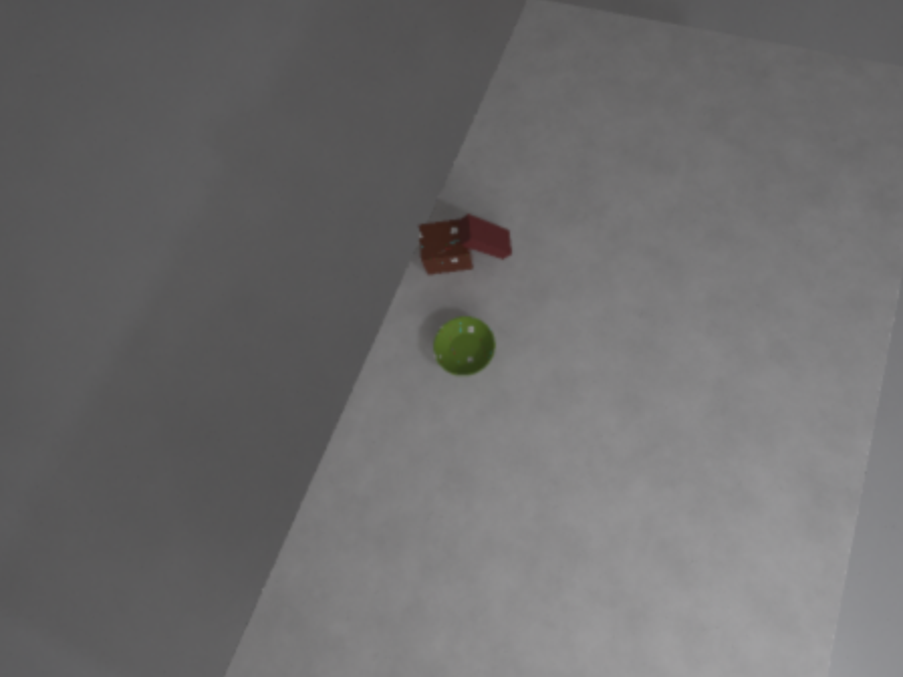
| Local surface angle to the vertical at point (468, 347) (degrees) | 89 |
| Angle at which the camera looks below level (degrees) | 69 |
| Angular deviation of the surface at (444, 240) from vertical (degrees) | 90 |
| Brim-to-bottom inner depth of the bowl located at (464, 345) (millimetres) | 21 |
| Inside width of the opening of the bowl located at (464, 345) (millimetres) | 99 |
